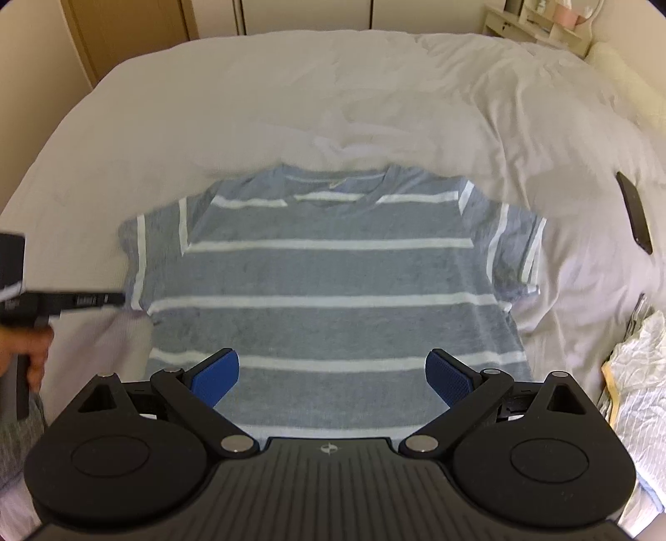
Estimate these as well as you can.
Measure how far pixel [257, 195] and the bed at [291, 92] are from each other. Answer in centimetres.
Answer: ~30.7 centimetres
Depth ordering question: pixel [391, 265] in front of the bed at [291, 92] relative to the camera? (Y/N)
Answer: Y
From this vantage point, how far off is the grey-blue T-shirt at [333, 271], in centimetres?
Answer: ~37.3 centimetres
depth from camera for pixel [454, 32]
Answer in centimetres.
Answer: ~125.0 centimetres
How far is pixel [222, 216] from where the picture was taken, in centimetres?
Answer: ~40.7 centimetres
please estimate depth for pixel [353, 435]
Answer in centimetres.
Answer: ~27.6 centimetres
